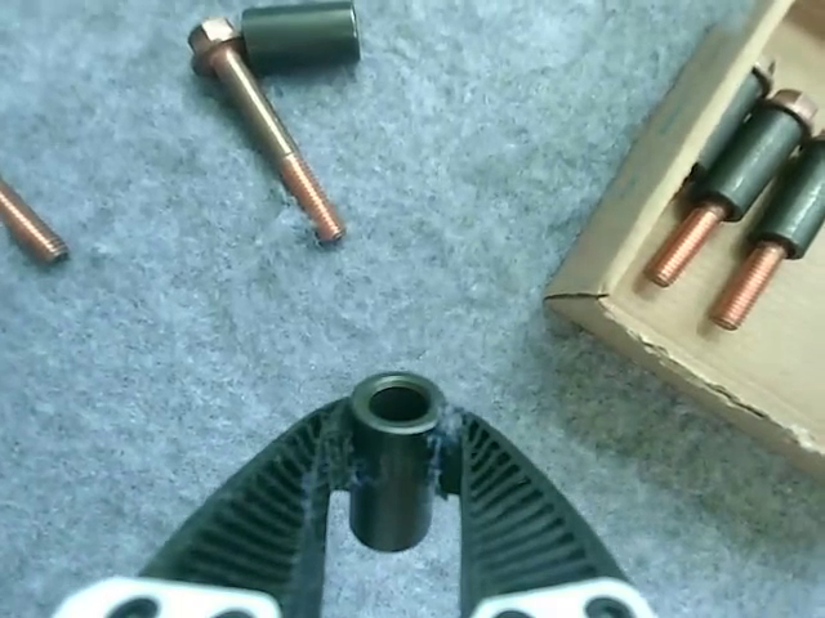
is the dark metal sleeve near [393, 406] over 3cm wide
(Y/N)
N
